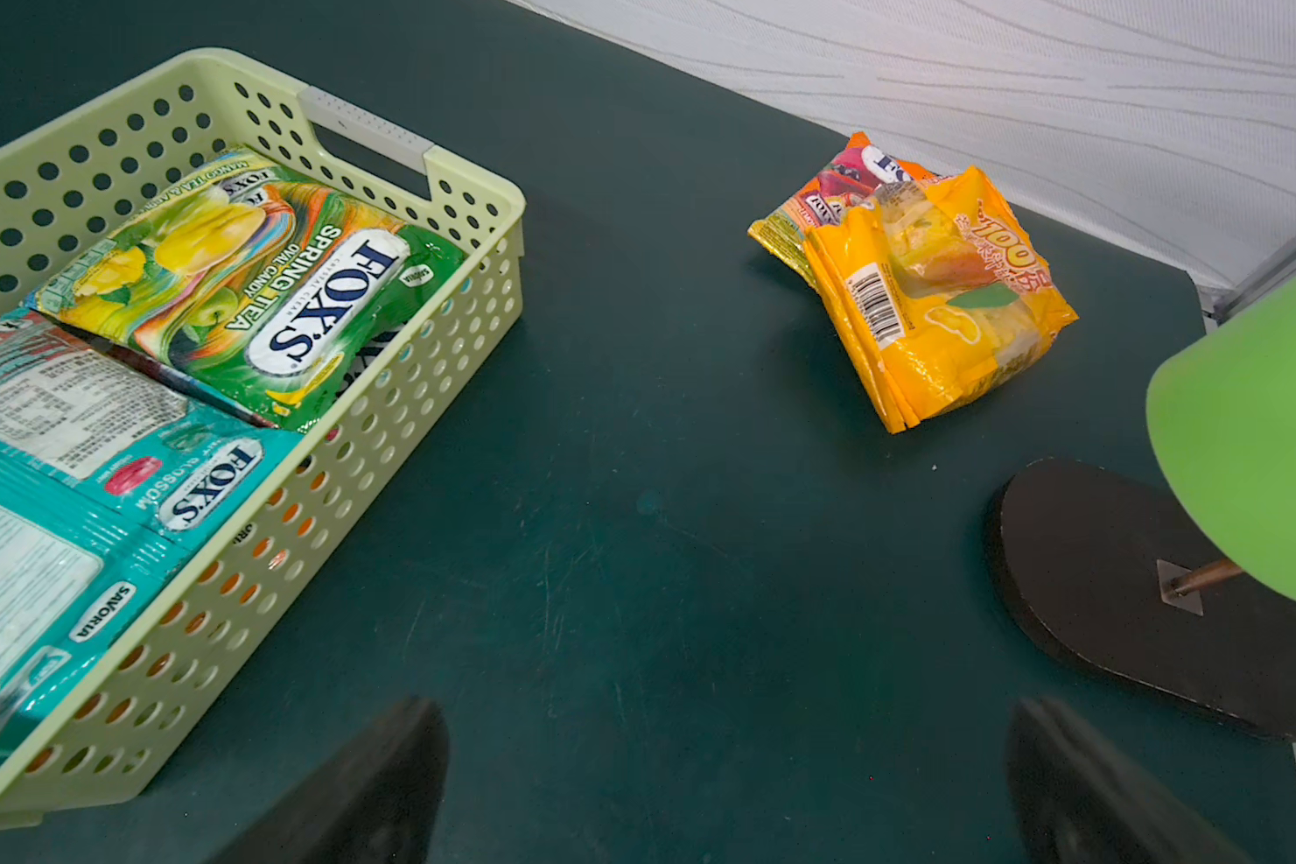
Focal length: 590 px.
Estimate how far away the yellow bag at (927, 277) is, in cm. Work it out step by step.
Real span ≈ 14.7 cm
Edge pixels: (877, 190), (991, 388)
Apparent span = sqrt((991 - 877)^2 + (388 - 190)^2) = 228 px
Depth = focal length * real span / apparent span = 590 * 14.7 / 228 = 38.0 cm
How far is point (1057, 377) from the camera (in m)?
0.448
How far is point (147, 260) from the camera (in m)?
0.301
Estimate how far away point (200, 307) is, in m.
0.297
